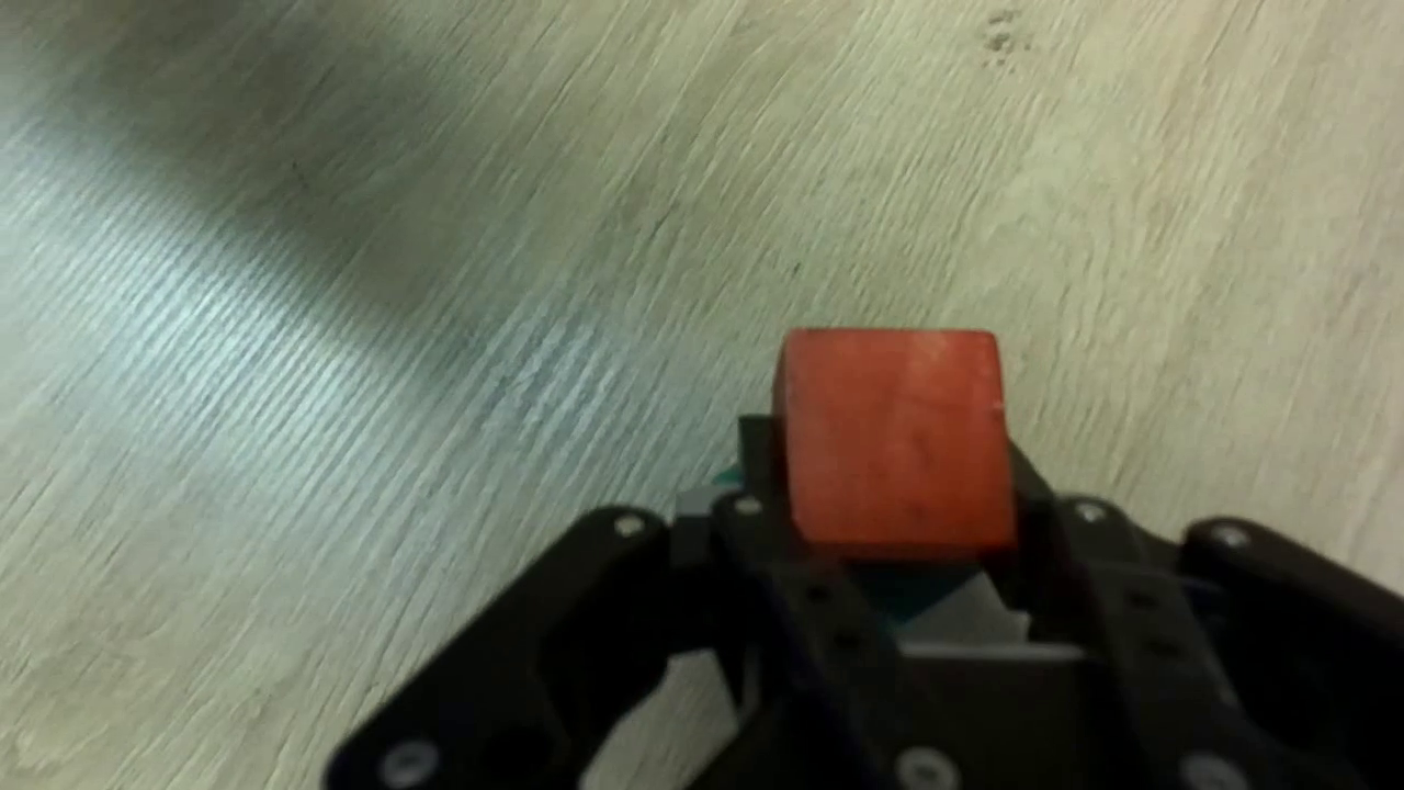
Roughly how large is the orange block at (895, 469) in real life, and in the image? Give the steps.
Physical span ≈ 4.3 cm
Endpoints: (895, 330), (895, 560)
Span in pixels = 560 − 330 = 230 px
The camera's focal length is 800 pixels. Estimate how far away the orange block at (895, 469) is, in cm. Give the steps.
Depth = focal length × physical span / span in pixels = 800 × 4.3 / 230 = 15.0 cm
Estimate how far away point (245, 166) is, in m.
0.27
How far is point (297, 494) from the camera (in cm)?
24.1
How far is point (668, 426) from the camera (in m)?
0.25
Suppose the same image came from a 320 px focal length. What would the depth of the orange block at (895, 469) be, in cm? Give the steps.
Depth = focal length × physical span / span in pixels = 320 × 4.3 / 230 = 6.0 cm
